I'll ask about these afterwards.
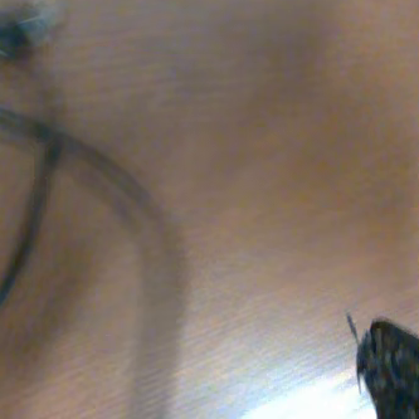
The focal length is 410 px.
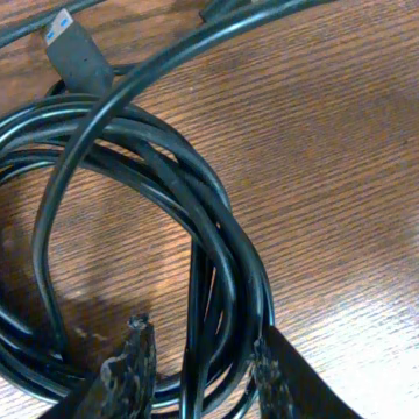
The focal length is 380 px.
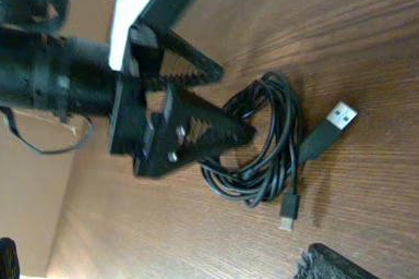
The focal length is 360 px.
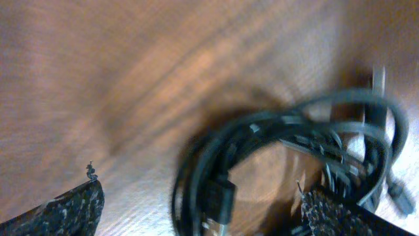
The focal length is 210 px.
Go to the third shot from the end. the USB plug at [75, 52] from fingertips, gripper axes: 42 millimeters to the left; 65 millimeters up; 55 millimeters forward
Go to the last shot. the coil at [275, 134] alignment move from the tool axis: 32 millimeters to the right; 20 millimeters up
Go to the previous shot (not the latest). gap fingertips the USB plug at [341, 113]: 170 millimeters
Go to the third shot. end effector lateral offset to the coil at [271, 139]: 77 millimeters to the right
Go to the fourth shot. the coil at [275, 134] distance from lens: 102 millimeters
